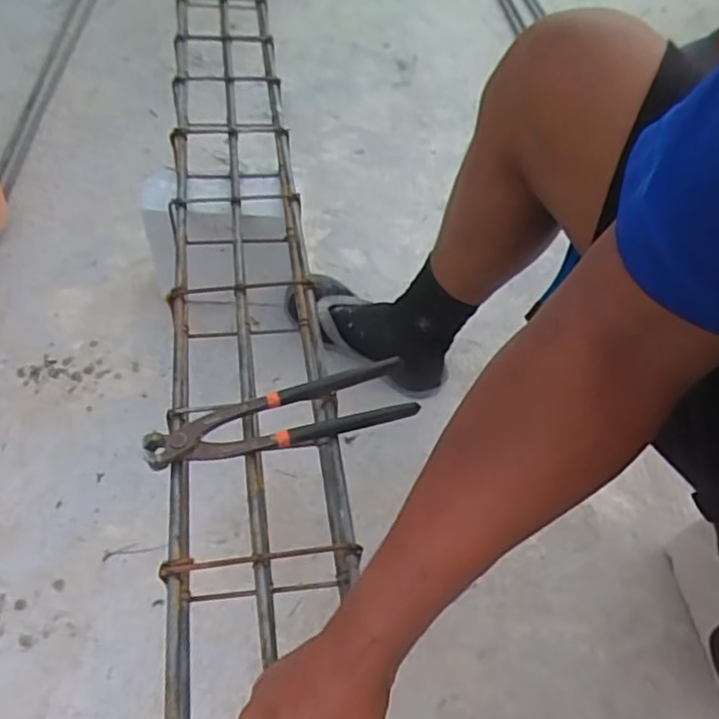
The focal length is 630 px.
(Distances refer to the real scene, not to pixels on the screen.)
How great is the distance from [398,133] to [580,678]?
1035mm

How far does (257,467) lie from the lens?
1.728 feet

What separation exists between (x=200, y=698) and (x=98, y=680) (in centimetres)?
10.5

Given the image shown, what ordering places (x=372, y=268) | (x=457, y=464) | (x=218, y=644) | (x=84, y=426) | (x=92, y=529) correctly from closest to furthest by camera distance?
(x=457, y=464) → (x=218, y=644) → (x=92, y=529) → (x=84, y=426) → (x=372, y=268)

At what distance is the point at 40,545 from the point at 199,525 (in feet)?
0.578

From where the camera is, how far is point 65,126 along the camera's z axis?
1.222 meters

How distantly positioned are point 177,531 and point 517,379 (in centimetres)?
30.8

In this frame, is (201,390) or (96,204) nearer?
(201,390)

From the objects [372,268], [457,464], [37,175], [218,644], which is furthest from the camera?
[37,175]

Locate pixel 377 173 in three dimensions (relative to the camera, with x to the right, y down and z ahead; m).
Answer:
(0.034, -0.359, 1.220)

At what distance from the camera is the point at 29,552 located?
70.7cm

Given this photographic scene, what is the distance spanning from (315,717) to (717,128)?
34.6 cm

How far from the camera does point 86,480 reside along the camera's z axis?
2.518 ft

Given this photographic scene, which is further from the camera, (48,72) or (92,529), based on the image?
(48,72)

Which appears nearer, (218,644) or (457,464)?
(457,464)

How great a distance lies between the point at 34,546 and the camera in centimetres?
71.3

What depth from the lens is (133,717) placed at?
618 millimetres

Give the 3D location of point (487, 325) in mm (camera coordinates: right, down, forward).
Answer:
(196, -52, 974)

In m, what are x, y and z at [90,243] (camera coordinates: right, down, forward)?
(-0.431, -0.185, 1.016)

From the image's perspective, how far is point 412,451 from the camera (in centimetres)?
81.2

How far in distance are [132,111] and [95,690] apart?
3.544ft

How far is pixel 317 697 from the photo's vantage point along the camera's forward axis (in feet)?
1.108

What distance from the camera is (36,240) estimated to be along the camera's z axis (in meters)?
1.021
